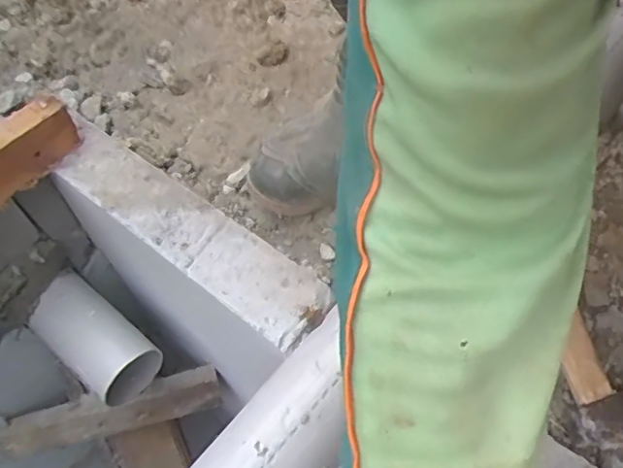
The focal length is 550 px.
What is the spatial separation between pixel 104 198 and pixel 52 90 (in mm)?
208

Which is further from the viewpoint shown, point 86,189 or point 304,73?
point 304,73

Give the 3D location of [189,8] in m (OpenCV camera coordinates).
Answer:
(-0.167, -0.309, 0.750)

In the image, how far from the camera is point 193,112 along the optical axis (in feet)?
2.088

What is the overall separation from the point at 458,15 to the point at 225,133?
45.7 centimetres

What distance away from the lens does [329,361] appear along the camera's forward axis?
1.436 feet

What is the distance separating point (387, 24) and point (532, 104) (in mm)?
56

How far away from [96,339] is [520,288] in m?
0.562

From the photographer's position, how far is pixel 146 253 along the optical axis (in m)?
0.668

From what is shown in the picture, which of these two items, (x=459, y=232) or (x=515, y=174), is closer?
(x=515, y=174)

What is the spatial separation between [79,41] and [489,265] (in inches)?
26.89

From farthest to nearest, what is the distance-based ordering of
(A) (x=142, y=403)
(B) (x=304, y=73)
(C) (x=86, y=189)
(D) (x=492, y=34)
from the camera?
1. (A) (x=142, y=403)
2. (B) (x=304, y=73)
3. (C) (x=86, y=189)
4. (D) (x=492, y=34)

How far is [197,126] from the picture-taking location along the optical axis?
62.4cm

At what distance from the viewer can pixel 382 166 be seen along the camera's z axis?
0.215 meters

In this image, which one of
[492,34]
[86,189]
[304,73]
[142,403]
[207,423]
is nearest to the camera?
[492,34]

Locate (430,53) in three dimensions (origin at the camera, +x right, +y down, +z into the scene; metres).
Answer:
(0.039, -0.060, 0.181)

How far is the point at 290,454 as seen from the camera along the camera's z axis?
1.335 feet

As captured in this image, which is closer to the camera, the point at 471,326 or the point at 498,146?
the point at 498,146

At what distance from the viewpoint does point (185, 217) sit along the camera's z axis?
551 millimetres

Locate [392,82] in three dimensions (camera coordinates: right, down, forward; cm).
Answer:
(2.9, -5.5, 19.9)

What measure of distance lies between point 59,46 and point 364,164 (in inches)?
25.07

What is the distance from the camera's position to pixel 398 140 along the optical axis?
0.204 m

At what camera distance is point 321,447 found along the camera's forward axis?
0.414 m
